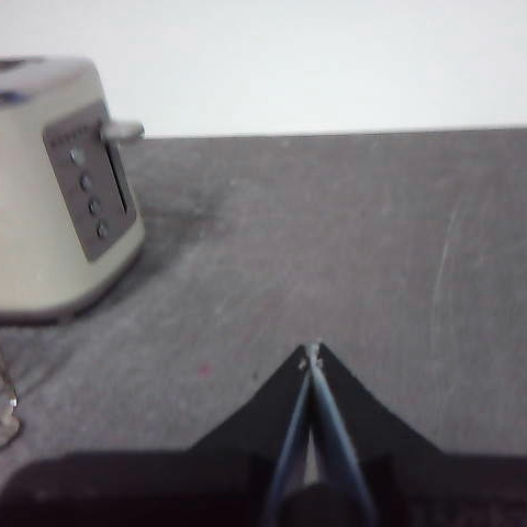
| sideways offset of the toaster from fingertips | left 7.3 inches |
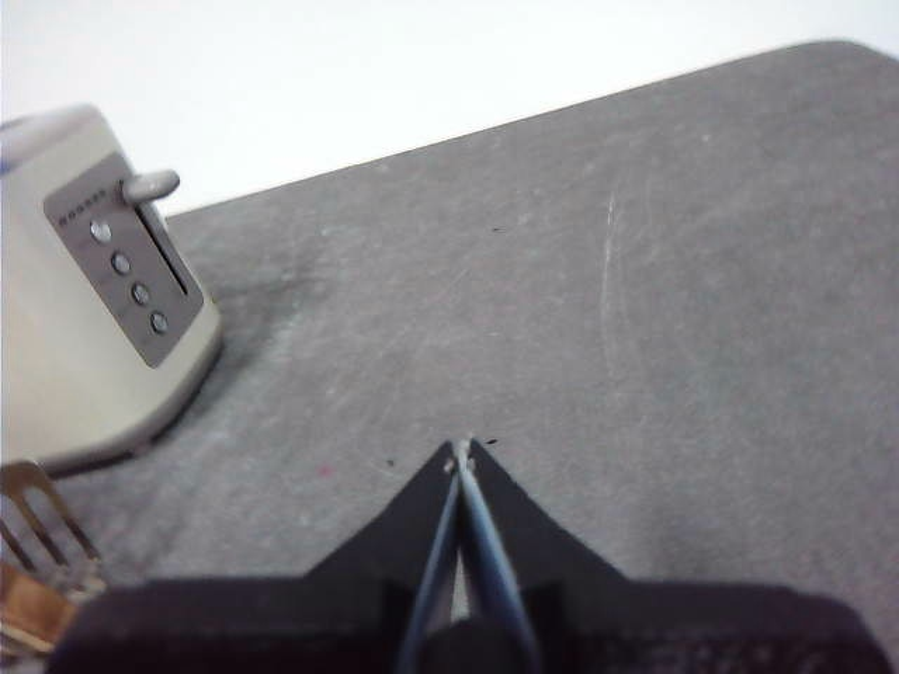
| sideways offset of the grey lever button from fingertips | left 7.1 inches |
